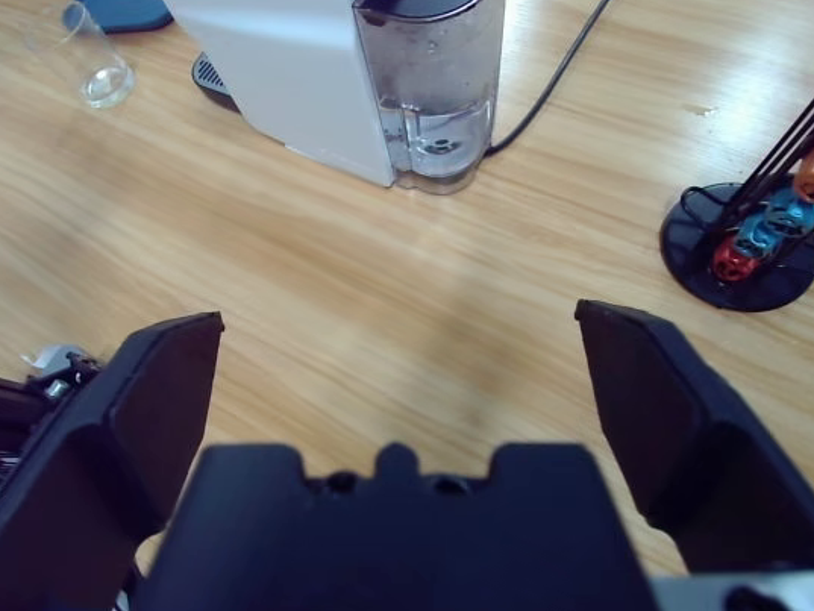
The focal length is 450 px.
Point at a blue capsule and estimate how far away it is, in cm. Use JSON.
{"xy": [792, 217], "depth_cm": 25.2}
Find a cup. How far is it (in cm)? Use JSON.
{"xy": [64, 35], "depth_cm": 47.7}
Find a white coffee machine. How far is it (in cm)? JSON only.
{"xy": [360, 58], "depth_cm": 29.4}
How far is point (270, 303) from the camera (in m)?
0.401
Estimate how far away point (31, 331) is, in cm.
43.1
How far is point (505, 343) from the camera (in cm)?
35.7
